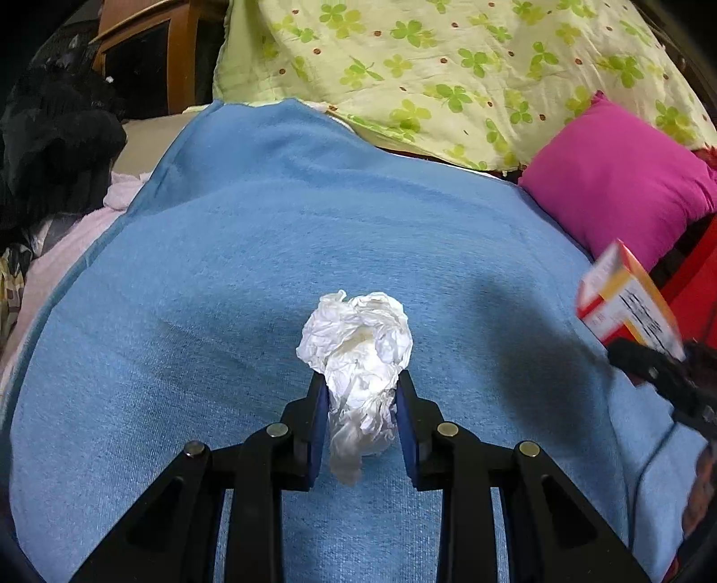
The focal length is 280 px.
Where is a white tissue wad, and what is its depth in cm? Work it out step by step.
Location: (359, 343)
Edge pixels: (338, 291), (385, 448)
Apparent size = sqrt((385 - 338)^2 + (448 - 291)^2) = 164 px
True size: about 7.3 cm
Distance from the camera = focal length * true size / apparent size = 280 * 7.3 / 164 = 12.5 cm
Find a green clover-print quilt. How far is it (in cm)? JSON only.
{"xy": [469, 84], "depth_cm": 52.6}
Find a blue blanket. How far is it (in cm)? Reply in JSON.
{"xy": [168, 339], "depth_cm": 15.3}
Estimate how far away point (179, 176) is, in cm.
29.9
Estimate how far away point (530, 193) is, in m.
0.47
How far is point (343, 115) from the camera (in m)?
0.44
